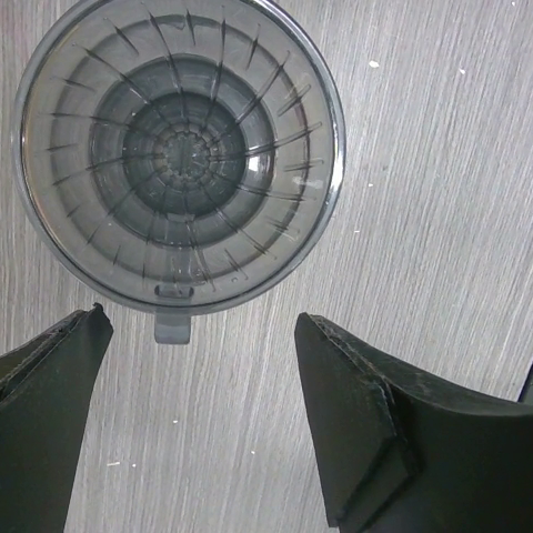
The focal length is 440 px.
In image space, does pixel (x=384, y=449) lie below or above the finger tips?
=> Below.
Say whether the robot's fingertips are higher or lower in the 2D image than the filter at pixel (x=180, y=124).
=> Lower.
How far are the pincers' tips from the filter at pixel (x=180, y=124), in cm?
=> 8.9 centimetres.
